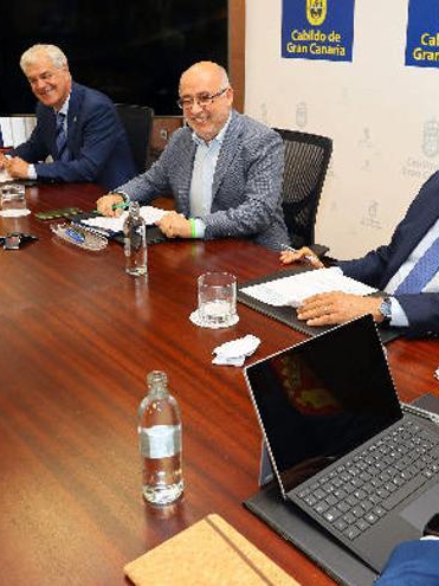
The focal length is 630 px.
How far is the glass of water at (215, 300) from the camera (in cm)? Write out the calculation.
Endpoints: (215, 271), (215, 329)
True size: about 14.7 cm
Size in the image = 329 - 271 = 58 px
Depth = focal length * true size / size in the image = 630 * 14.7 / 58 = 159.7 cm
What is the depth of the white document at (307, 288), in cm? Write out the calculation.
Endpoints: (239, 292), (376, 291)
True size: about 37.8 cm
Size in the image = sqrt((376 - 239)^2 + (292 - 291)^2) = 137 px
Depth = focal length * true size / size in the image = 630 * 37.8 / 137 = 173.8 cm
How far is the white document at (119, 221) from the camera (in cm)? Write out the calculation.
Endpoints: (93, 227), (167, 211)
True size: about 27.8 cm
Size in the image = sqrt((167 - 93)^2 + (227 - 211)^2) = 76 px
Depth = focal length * true size / size in the image = 630 * 27.8 / 76 = 230.4 cm
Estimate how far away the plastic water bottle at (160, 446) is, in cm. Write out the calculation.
Endpoints: (157, 370), (162, 507)
True size: about 20.7 cm
Size in the image = sqrt((162 - 157)^2 + (507 - 370)^2) = 137 px
Depth = focal length * true size / size in the image = 630 * 20.7 / 137 = 95.2 cm
